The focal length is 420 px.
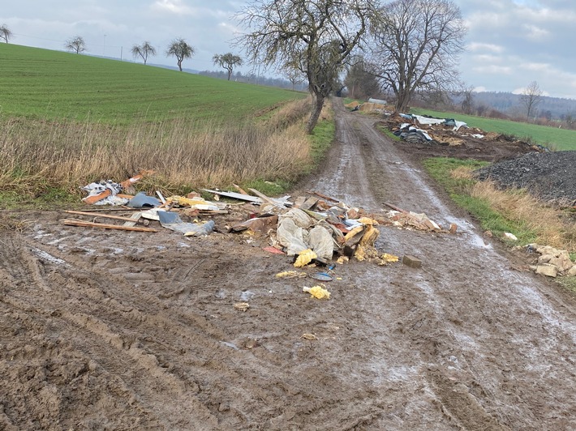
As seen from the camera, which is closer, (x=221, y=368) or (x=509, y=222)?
(x=221, y=368)

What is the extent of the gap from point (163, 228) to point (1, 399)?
4.73m

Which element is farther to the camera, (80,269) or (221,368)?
(80,269)

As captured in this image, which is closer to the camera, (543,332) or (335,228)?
(543,332)

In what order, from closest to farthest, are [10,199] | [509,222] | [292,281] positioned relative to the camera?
[292,281], [10,199], [509,222]

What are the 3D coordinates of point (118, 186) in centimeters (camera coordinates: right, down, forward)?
(-370, -63, 908)

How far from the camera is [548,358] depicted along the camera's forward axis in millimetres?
4734

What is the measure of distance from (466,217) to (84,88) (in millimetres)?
30529

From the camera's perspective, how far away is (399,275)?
6660 millimetres

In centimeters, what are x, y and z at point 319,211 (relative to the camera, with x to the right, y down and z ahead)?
(72, -10, 962)

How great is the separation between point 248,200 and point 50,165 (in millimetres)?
4239

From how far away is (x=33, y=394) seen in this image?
114 inches

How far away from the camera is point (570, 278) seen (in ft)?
24.0

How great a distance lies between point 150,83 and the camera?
45656mm

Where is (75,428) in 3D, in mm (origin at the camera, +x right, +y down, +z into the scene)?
(-1402, 1402, 2746)

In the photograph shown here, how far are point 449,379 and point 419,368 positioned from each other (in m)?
0.29

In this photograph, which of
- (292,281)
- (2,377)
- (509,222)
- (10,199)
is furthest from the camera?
(509,222)

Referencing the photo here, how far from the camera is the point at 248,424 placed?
3.08 meters

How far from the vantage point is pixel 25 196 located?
783cm

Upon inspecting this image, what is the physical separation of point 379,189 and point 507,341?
8.71 meters

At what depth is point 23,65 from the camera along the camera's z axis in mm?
37625

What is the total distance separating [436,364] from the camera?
168 inches

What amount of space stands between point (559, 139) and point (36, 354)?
5708 centimetres
